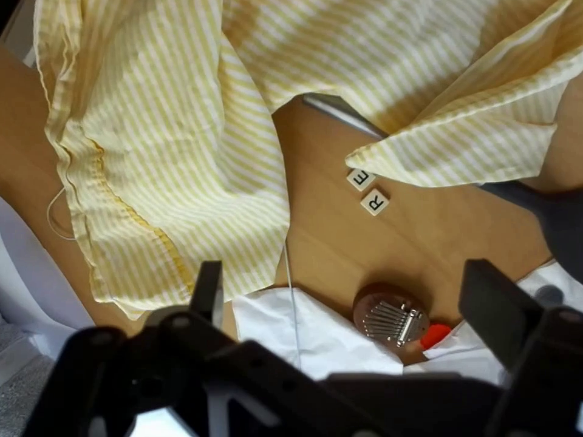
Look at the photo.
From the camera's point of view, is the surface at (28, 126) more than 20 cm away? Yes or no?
yes
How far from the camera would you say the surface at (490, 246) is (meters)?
0.405 m
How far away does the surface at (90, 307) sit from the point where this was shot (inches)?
18.0 in
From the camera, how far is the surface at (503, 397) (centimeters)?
8.3 cm
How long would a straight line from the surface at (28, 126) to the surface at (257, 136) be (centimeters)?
23.9 cm
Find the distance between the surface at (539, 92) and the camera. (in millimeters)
333 mm
